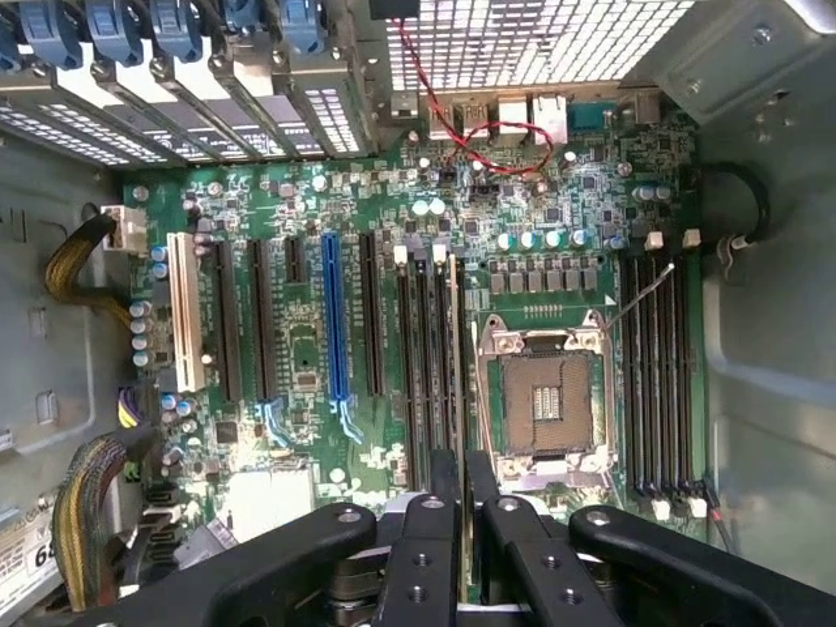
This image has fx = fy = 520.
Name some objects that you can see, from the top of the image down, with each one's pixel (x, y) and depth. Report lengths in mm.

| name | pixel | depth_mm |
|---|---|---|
| blue plastic clip | [174, 21] | 159 |
| blue plastic clip | [301, 26] | 163 |
| blue plastic clip | [114, 32] | 160 |
| blue plastic clip | [52, 37] | 161 |
| red wire | [434, 103] | 257 |
| white expansion slot | [180, 246] | 270 |
| black memory slot | [294, 246] | 280 |
| black and yellow cable bundle | [64, 265] | 218 |
| black memory slot | [679, 276] | 286 |
| black memory slot | [442, 295] | 283 |
| black memory slot | [665, 305] | 286 |
| black memory slot | [405, 314] | 286 |
| black memory slot | [372, 324] | 280 |
| black memory slot | [263, 327] | 281 |
| blue expansion slot | [336, 331] | 284 |
| green motherboard | [311, 332] | 288 |
| black memory slot | [229, 367] | 280 |
| black memory slot | [632, 414] | 289 |

